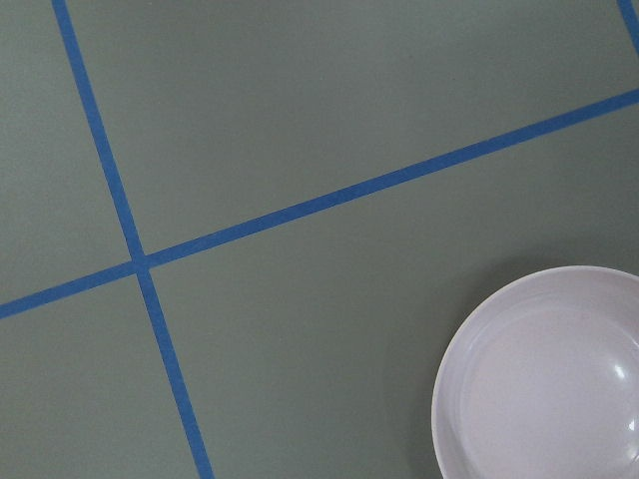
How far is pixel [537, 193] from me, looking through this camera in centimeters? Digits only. 33.6
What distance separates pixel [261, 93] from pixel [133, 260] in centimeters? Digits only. 15.6
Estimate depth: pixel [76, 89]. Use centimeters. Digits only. 34.9
